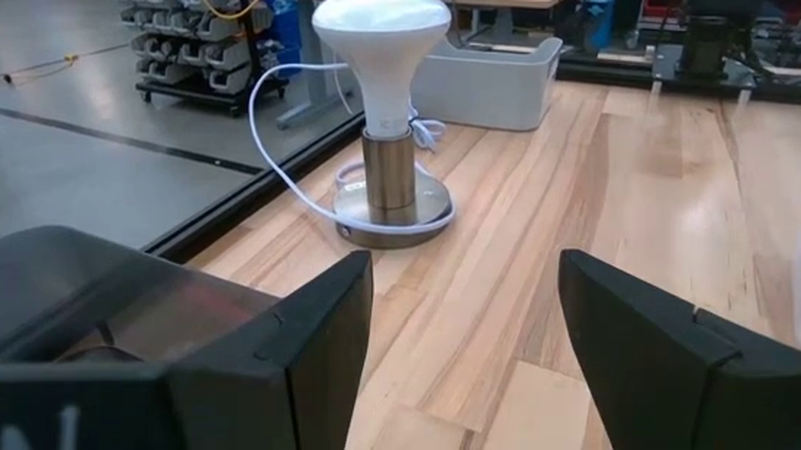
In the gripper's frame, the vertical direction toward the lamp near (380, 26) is up.
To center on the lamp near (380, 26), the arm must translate left.
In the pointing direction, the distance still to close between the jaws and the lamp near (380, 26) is 21.2 centimetres.
